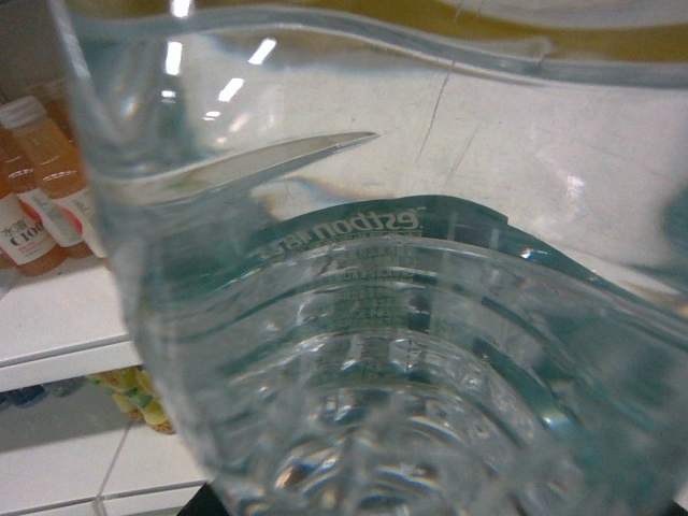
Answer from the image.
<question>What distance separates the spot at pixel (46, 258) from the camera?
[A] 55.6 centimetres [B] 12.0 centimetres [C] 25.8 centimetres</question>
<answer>A</answer>
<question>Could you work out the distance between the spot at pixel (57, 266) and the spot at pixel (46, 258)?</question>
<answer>1.6 centimetres</answer>
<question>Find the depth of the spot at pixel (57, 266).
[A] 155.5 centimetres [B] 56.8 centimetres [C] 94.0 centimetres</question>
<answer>B</answer>
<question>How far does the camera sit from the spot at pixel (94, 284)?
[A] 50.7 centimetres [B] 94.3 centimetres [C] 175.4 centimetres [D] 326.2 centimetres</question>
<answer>A</answer>
